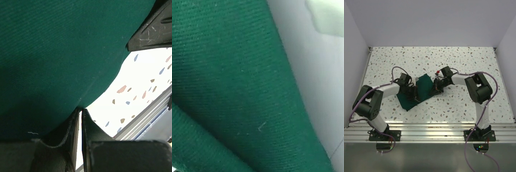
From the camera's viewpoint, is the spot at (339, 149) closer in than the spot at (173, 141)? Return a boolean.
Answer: false
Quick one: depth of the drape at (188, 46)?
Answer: 6.8 cm
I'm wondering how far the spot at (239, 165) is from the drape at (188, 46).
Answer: 3.4 cm
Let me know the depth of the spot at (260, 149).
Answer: 8.0 cm
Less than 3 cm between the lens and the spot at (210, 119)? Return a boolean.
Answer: false
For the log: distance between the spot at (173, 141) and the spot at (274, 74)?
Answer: 3.1 cm
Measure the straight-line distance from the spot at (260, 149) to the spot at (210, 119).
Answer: 1.6 cm
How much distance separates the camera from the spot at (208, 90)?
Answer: 7.3 cm
